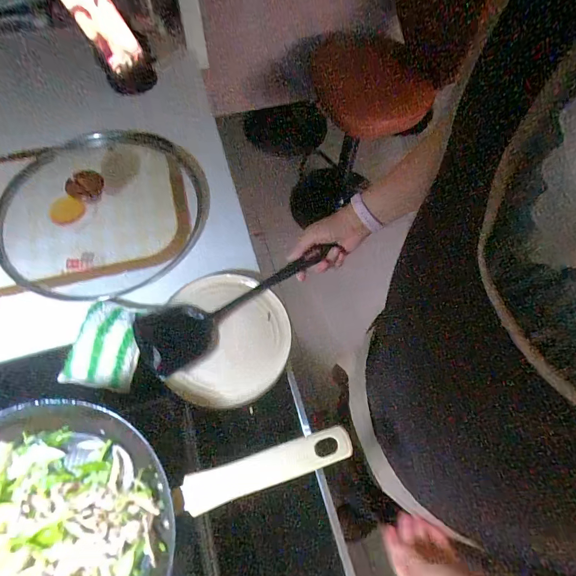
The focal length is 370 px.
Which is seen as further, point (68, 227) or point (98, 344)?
point (68, 227)

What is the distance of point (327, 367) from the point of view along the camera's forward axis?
0.603 m

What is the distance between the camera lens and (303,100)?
14.64 inches

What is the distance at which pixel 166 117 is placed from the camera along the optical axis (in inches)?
31.32

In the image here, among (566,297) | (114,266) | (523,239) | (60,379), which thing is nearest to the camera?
(566,297)

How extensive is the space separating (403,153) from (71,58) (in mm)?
623

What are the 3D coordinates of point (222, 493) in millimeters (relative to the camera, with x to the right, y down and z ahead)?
(-64, 203, 367)

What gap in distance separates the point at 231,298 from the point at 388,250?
24.9cm

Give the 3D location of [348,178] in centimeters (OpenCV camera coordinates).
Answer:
(8.1, -14.7, 50.3)

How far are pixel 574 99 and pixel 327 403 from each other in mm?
500

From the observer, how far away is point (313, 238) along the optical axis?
0.569 metres

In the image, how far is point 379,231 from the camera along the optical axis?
55.4 centimetres

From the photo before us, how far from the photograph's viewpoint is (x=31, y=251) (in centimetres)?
59.4

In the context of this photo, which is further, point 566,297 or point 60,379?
point 60,379

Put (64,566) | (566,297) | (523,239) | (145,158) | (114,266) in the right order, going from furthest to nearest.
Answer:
(145,158) > (114,266) > (64,566) > (523,239) > (566,297)

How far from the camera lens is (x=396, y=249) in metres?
0.565

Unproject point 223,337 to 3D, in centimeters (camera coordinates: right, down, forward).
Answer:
(-9.4, 7.3, 54.7)

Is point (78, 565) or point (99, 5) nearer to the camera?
point (78, 565)

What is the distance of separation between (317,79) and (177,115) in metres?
0.554

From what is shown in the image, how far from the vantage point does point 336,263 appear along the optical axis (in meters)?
0.581

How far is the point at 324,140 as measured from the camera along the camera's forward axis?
17.22 inches

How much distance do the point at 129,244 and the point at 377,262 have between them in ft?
1.358

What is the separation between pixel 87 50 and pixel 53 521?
718mm
